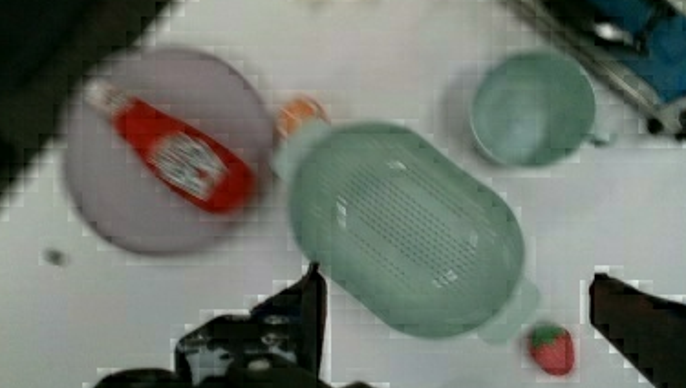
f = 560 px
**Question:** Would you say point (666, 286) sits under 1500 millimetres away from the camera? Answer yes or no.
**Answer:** yes

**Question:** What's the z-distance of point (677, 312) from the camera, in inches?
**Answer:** 5.2 inches.

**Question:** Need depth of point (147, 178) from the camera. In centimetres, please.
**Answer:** Looks like 62.3 centimetres.

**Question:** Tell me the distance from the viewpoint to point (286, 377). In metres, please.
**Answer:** Depth: 0.099 metres.

